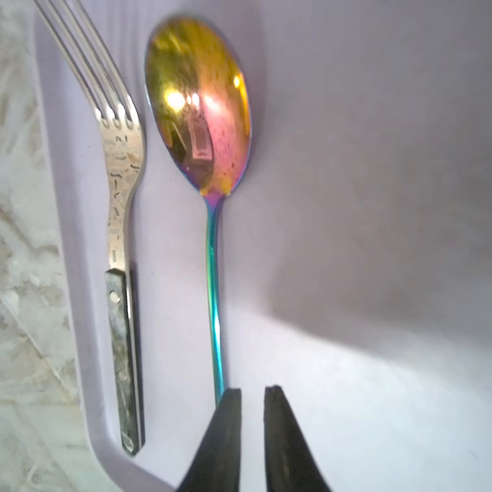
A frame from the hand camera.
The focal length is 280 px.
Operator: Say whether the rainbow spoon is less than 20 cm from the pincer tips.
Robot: Yep.
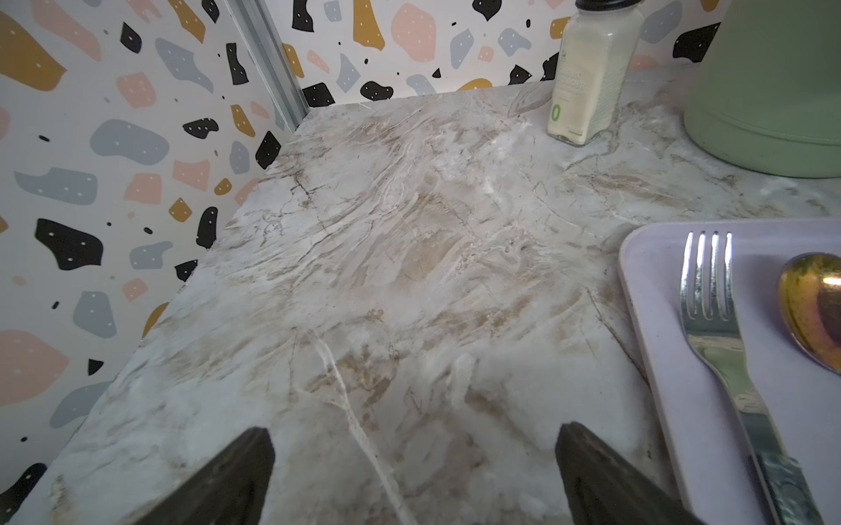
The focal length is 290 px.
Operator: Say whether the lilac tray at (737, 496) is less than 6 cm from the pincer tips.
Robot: Nope.
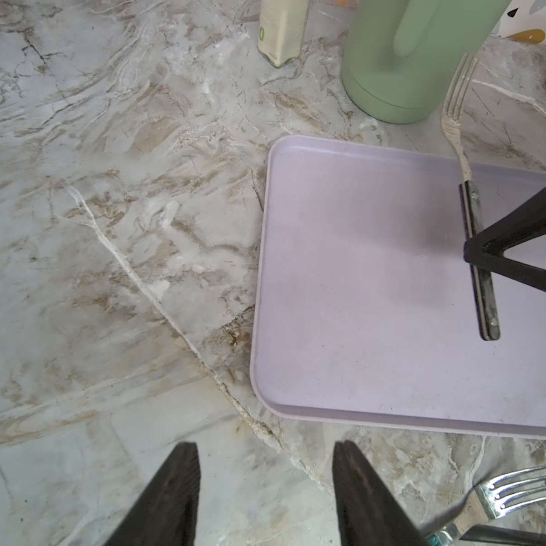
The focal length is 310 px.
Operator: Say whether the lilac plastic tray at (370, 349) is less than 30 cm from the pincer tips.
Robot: Yep.
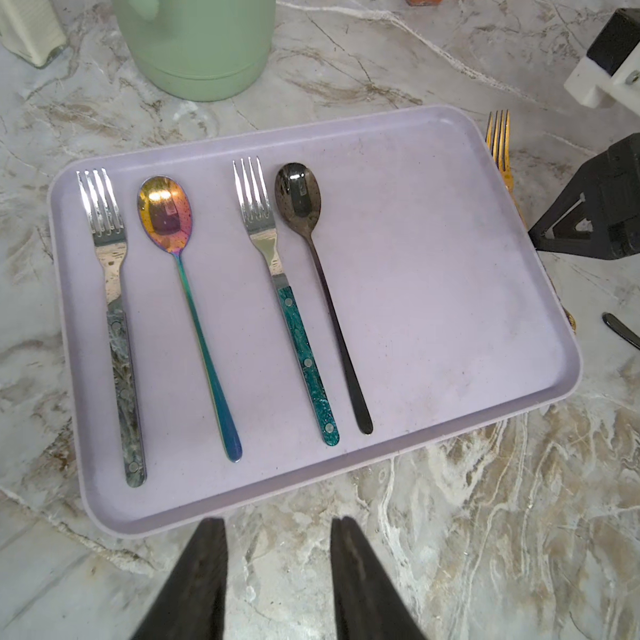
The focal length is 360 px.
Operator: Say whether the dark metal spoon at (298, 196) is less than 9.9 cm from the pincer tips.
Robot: Nope.
